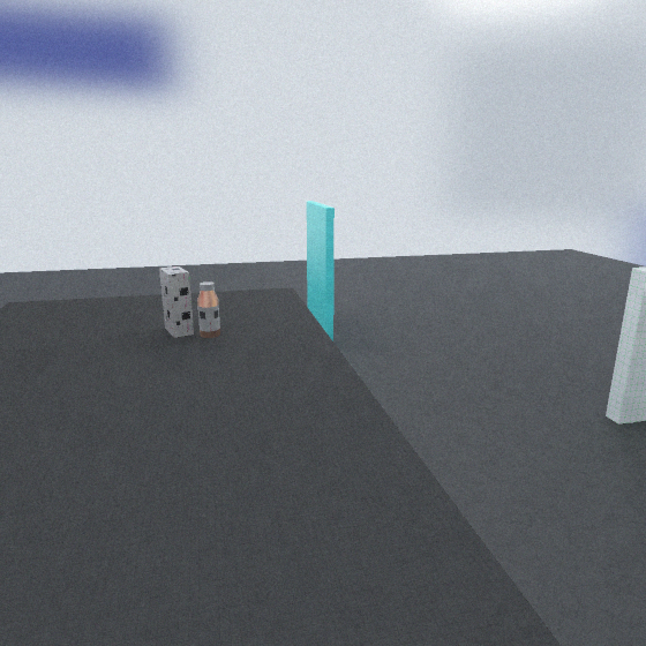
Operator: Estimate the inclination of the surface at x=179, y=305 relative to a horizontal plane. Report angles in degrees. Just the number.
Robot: 90
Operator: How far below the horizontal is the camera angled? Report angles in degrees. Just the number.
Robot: 17
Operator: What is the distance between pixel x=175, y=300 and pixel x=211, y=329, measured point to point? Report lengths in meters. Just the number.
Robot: 0.10
